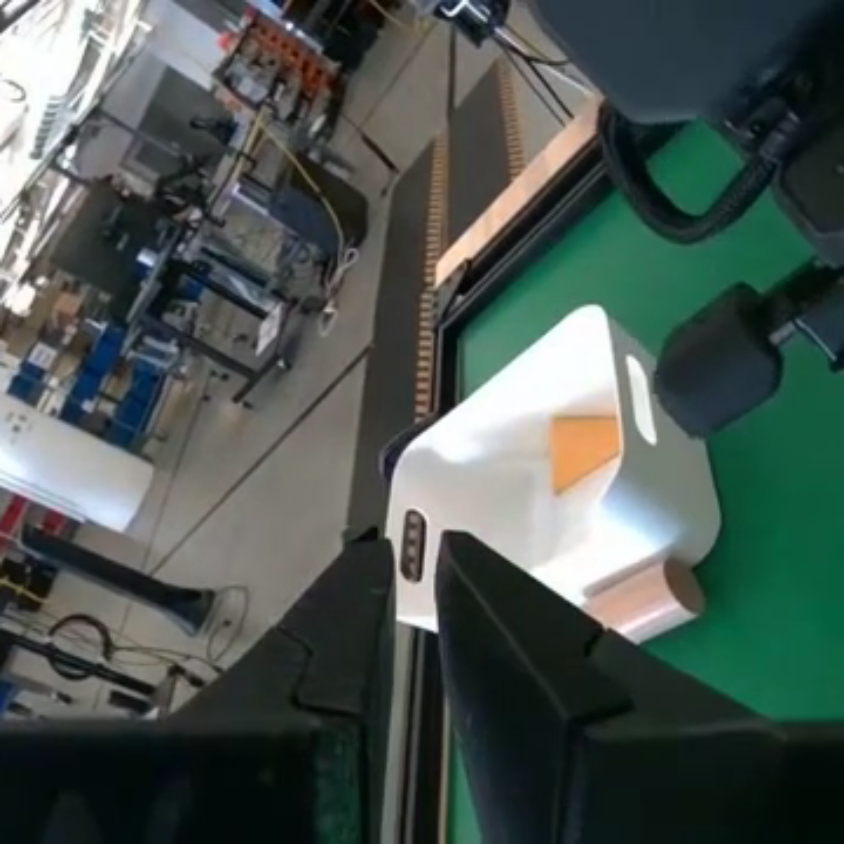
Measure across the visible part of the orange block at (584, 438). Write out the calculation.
Physical size ~ 4.0 cm
Edges: (584, 418), (584, 477)
Size in pixels = 477 - 418 = 59 px
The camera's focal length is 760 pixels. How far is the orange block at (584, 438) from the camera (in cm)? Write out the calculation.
Depth = focal length * physical size / size in pixels = 760 * 4.0 / 59 = 51.5 cm
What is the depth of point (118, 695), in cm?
373.3
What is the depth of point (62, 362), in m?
4.813
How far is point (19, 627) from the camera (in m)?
3.606
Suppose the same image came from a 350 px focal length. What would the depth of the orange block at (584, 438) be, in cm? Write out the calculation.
Depth = focal length * physical size / size in pixels = 350 * 4.0 / 59 = 23.7 cm
